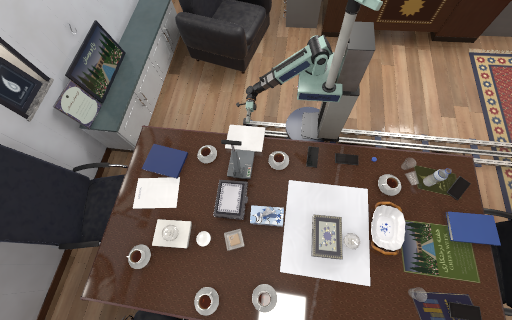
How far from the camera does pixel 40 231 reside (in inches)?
62.31

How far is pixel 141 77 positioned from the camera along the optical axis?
98.44 inches

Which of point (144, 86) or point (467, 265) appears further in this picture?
point (144, 86)

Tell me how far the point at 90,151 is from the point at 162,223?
1.441 metres

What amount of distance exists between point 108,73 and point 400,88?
9.959ft

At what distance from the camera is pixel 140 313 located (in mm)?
1649

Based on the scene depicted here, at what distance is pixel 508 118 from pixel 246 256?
117.30 inches

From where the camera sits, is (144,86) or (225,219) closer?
(225,219)

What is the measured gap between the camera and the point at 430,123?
2557 millimetres

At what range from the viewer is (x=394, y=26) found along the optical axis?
2873mm

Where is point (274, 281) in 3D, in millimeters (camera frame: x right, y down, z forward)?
(105, 693, 1415)

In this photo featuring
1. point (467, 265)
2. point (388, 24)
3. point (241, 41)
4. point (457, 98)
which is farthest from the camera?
point (388, 24)

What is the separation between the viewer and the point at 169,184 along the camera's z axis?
5.549 ft

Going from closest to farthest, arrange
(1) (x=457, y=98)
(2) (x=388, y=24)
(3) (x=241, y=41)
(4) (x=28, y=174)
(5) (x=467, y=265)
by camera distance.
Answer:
(5) (x=467, y=265) < (4) (x=28, y=174) < (3) (x=241, y=41) < (1) (x=457, y=98) < (2) (x=388, y=24)

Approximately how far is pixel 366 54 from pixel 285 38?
6.632ft

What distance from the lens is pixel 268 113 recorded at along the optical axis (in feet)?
9.012

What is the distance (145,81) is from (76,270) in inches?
74.97

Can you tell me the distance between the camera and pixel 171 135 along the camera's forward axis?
72.49 inches

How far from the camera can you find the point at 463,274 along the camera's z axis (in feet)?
4.464

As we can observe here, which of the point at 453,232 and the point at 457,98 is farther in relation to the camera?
the point at 457,98

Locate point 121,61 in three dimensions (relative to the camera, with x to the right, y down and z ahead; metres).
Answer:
(-1.362, -0.998, 2.514)

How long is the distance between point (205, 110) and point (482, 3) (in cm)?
305.6

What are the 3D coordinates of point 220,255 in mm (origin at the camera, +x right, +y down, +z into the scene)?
(-213, 574, 1491)
